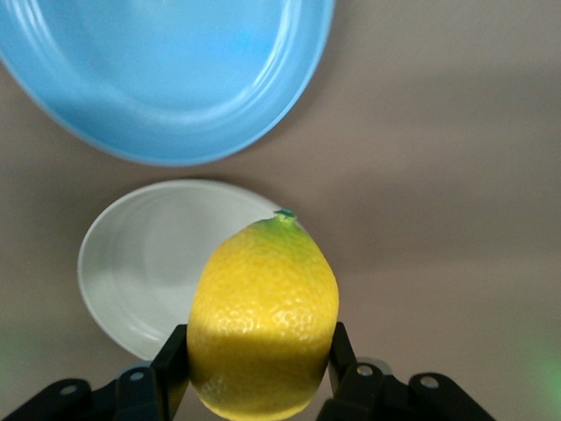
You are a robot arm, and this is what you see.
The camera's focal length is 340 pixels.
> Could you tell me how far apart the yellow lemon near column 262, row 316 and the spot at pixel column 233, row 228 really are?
distance from the yellow lemon near column 262, row 316 to the spot at pixel column 233, row 228 is roughly 15.1 cm
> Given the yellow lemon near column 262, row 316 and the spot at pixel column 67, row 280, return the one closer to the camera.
When the yellow lemon near column 262, row 316 and the spot at pixel column 67, row 280 are compared by distance to the camera, the closer is the yellow lemon near column 262, row 316.
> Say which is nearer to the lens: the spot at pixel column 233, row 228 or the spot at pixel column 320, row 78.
Between the spot at pixel column 233, row 228 and the spot at pixel column 320, row 78, the one that comes first in depth is the spot at pixel column 320, row 78.
